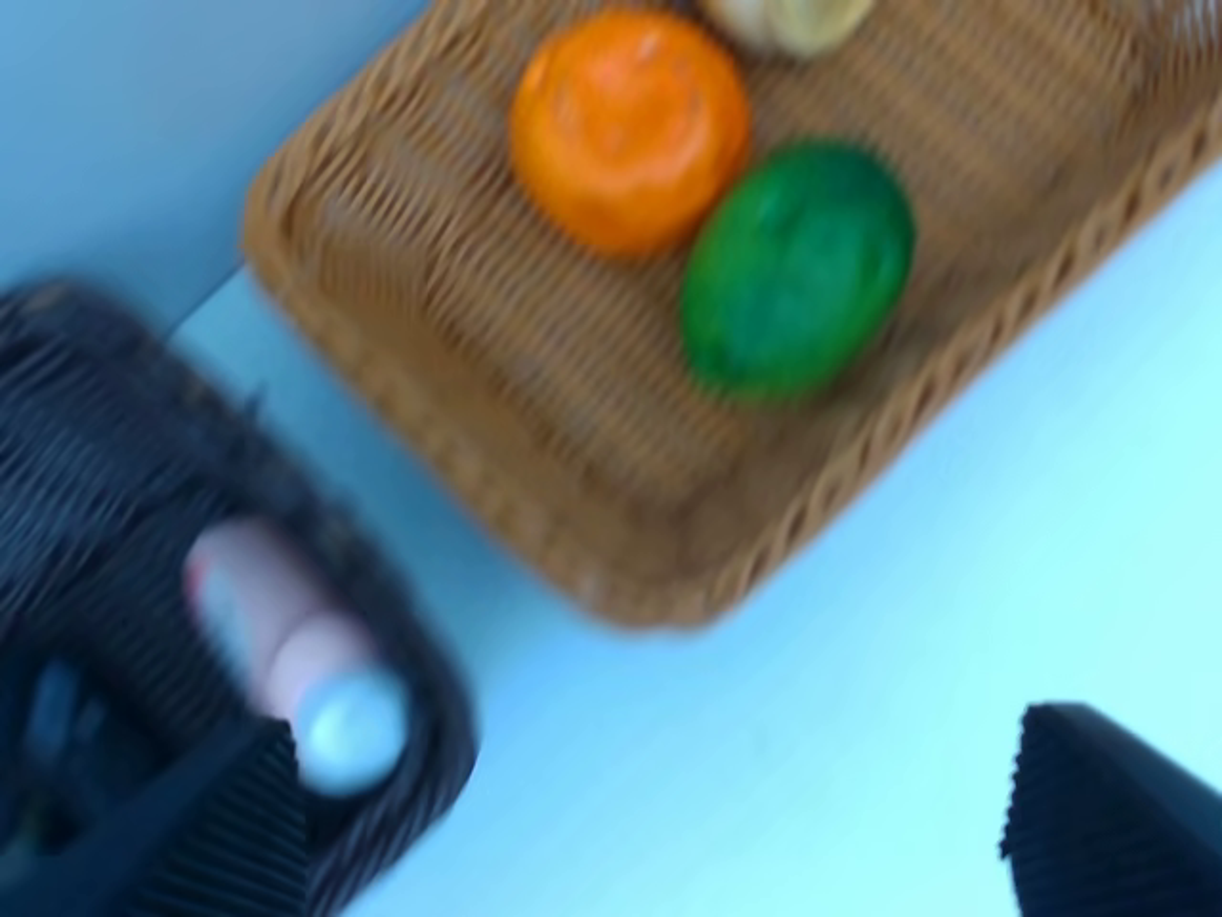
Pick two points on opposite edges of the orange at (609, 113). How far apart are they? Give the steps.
Physical span ~ 6.8 cm
Edges: (536, 55), (717, 199)
Span in pixels = sqrt((717 - 536)**2 + (199 - 55)**2) = 231 px
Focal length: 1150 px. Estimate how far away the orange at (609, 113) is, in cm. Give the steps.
Distance from the camera = focal length * physical span / span in pixels = 1150 * 6.8 / 231 = 33.9 cm
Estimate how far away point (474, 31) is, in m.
0.35
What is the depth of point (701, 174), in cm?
33.2
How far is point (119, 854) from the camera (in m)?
0.09
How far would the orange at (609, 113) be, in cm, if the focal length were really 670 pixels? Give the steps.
Distance from the camera = focal length * physical span / span in pixels = 670 * 6.8 / 231 = 19.7 cm
